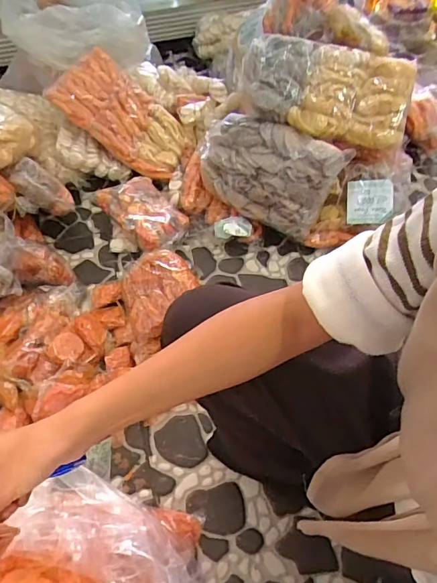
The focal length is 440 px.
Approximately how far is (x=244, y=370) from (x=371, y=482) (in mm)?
182

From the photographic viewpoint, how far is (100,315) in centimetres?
82.8

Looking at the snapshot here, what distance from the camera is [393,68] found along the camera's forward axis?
79.9 centimetres

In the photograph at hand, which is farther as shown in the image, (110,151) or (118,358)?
(110,151)

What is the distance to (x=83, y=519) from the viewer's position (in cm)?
56.7

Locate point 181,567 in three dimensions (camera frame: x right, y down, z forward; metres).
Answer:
(-0.042, 0.321, 0.505)

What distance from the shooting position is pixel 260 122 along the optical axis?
32.74 inches

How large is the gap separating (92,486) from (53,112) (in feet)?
2.756

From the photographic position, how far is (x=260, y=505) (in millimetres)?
671

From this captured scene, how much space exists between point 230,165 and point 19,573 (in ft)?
2.424

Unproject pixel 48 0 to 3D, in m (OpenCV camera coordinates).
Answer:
(-0.398, -0.682, 1.020)

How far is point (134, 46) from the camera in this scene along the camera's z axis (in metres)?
1.037

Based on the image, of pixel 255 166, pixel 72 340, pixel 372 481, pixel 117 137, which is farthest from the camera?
pixel 117 137

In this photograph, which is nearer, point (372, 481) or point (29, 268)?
point (372, 481)

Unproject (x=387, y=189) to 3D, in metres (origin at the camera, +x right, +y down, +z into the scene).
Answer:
(0.321, -0.193, 0.829)

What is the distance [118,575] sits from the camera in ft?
1.680

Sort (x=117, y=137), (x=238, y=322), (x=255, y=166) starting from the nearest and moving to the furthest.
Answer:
(x=238, y=322), (x=255, y=166), (x=117, y=137)

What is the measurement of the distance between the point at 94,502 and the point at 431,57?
1.311 meters

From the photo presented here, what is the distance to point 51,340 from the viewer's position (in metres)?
0.762

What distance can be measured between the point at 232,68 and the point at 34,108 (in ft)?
1.557

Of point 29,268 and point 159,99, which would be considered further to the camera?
point 159,99

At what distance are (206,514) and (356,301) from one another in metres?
0.505

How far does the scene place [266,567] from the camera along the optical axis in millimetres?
623
